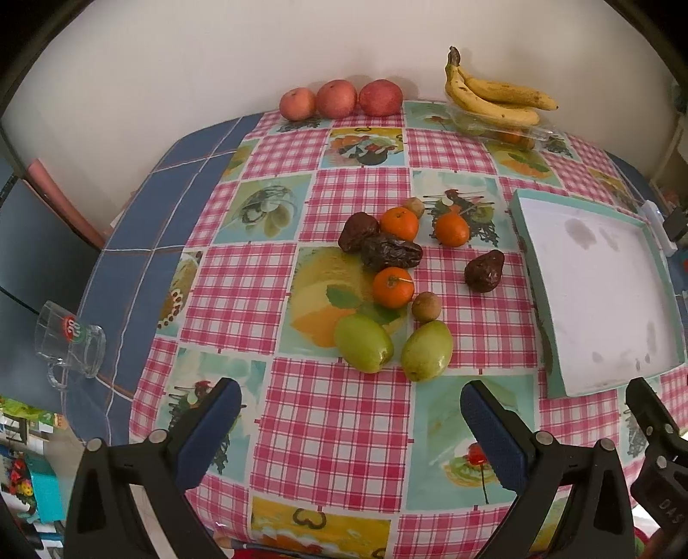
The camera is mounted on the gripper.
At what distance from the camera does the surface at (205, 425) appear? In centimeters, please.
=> about 7.1 cm
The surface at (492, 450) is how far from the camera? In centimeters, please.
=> about 7.2 cm
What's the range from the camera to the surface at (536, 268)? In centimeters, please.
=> about 20.8 cm
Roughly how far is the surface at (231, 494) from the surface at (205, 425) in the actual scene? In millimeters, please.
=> about 170 mm
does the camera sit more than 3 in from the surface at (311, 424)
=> yes
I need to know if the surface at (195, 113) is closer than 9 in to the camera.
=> no
